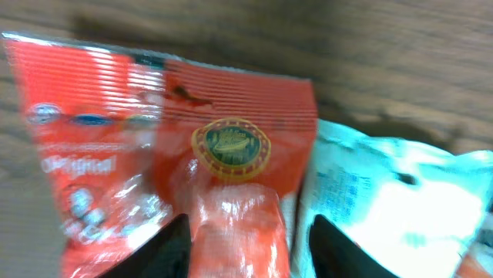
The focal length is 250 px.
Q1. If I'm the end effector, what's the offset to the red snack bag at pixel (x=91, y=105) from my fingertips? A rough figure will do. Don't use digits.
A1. Left: two inches, up: two inches and forward: one inch.

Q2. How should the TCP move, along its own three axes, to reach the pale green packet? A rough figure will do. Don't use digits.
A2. Right: three inches, up: zero inches and forward: one inch.

